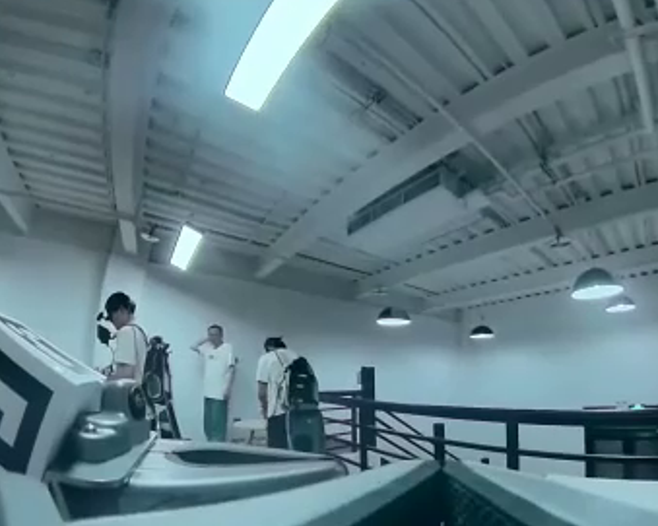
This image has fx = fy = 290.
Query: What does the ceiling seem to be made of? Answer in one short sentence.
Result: It seems to be made of ribbed metal sheets held up by beams.
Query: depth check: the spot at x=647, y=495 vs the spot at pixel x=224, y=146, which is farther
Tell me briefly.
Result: Probably the spot at pixel x=224, y=146.
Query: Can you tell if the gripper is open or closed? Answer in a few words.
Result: Can't tell from this view.
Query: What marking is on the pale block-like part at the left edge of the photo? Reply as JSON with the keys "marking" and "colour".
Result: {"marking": "thick angular lines, like part of a square printed marker", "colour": "dark"}
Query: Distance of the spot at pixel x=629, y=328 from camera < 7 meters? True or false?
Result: True.
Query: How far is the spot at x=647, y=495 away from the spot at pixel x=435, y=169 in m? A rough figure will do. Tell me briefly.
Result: 2.6 meters
